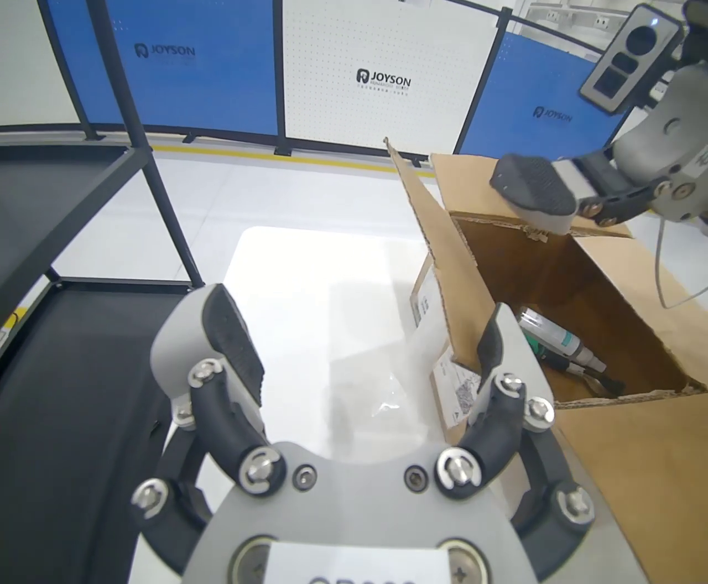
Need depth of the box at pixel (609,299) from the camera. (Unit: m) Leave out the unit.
0.38
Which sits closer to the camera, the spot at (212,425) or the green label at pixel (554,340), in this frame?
spot at (212,425)
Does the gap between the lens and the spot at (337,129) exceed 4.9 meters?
no
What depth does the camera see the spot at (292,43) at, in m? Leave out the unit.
1.69
